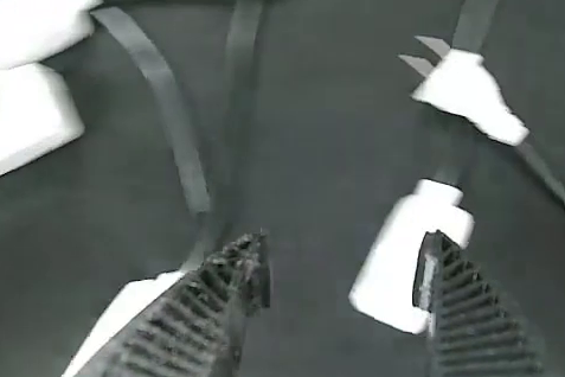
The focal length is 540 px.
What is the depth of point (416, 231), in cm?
20.0
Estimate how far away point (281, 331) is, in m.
0.219
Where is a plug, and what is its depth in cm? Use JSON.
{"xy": [466, 91], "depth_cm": 21.2}
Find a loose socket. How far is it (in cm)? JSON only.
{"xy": [406, 257], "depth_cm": 19.9}
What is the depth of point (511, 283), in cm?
22.1
